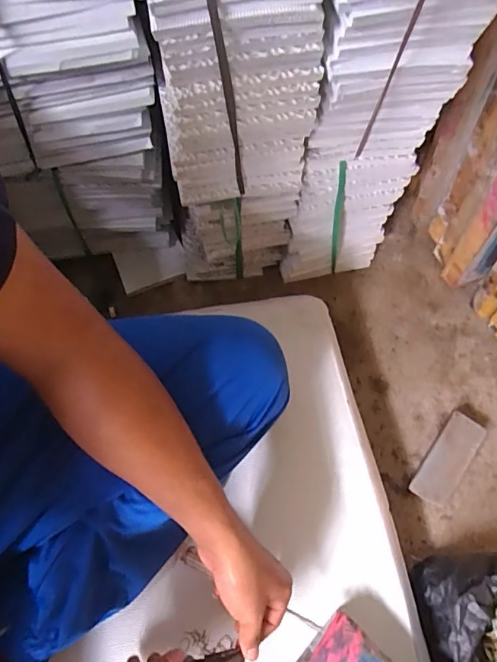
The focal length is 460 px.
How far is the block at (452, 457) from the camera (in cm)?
65.2
